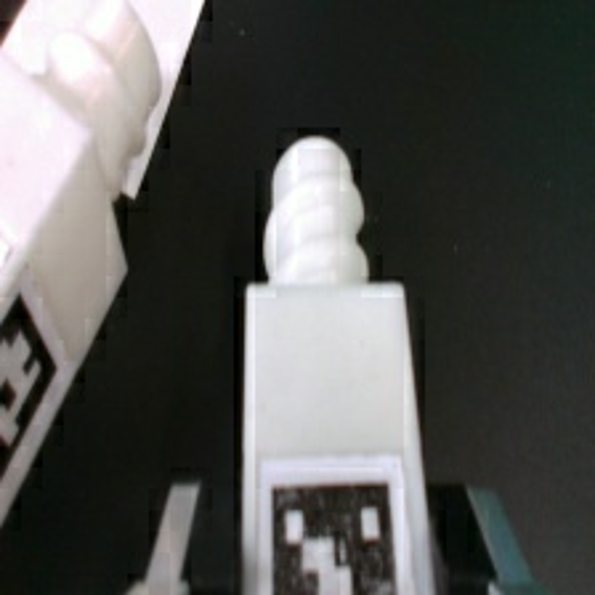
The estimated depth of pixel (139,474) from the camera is 0.10 metres.
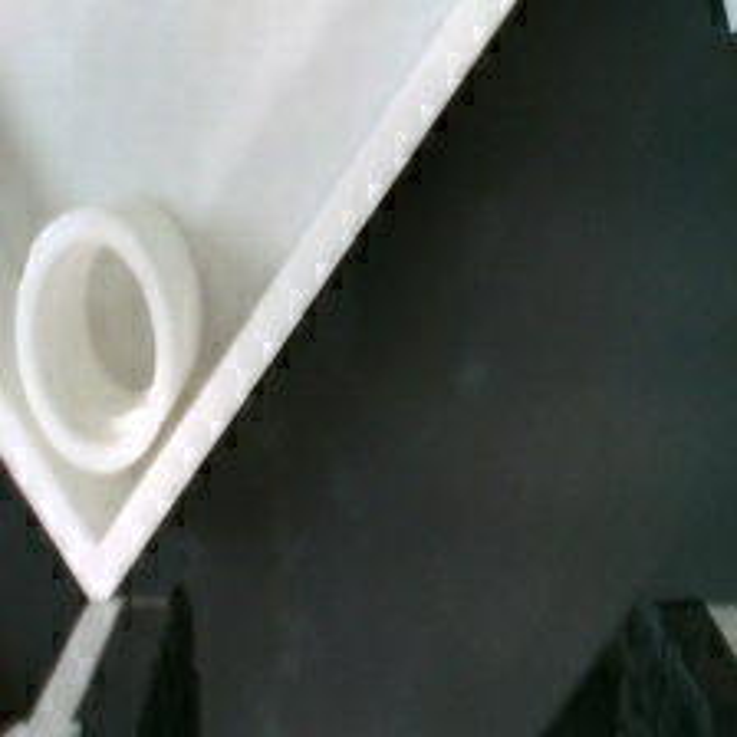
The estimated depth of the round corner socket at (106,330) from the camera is 0.14 metres.
